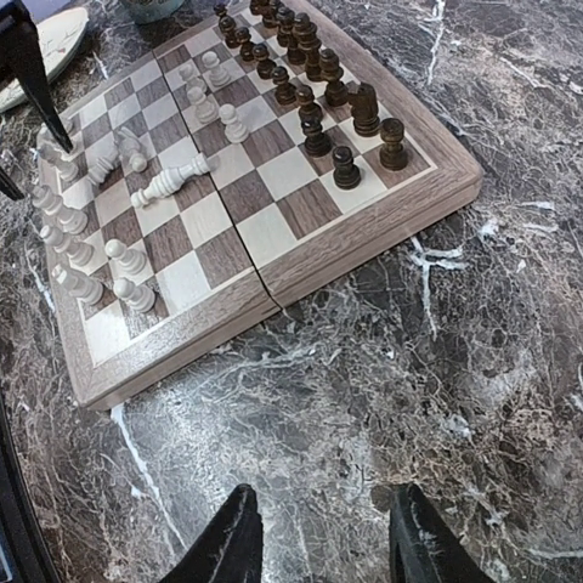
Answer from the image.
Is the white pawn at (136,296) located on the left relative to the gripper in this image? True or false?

true

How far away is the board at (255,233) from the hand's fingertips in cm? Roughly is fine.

roughly 17 cm

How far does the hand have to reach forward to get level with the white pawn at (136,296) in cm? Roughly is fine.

roughly 14 cm

